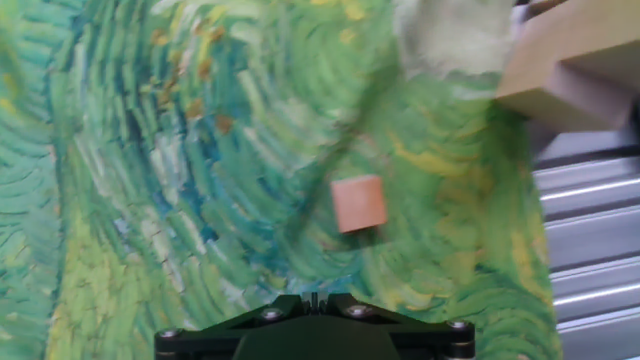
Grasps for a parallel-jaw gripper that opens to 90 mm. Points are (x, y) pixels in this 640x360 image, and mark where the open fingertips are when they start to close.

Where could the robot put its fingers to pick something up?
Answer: [[316, 207], [391, 193]]

